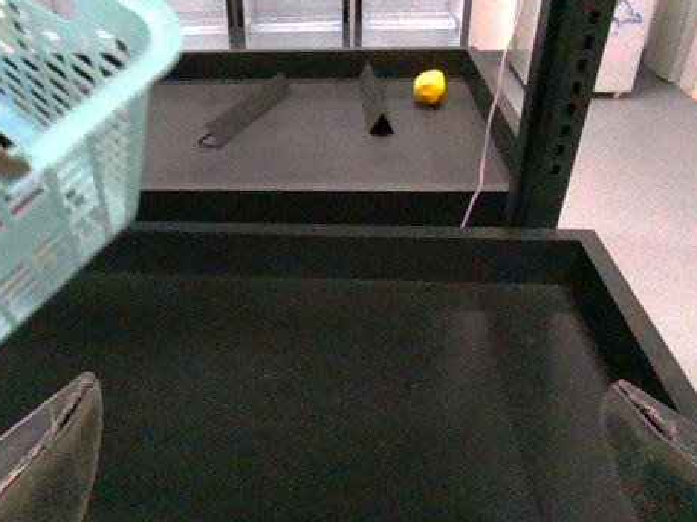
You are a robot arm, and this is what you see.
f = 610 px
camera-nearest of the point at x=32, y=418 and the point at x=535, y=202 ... the point at x=32, y=418
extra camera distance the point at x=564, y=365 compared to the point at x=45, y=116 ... 0.285 meters
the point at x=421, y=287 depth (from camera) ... 0.799 meters
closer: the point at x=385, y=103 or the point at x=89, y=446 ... the point at x=89, y=446
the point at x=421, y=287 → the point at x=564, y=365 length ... 0.199 meters
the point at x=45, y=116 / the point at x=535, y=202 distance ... 0.606 meters
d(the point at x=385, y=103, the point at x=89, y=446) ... 1.337 meters
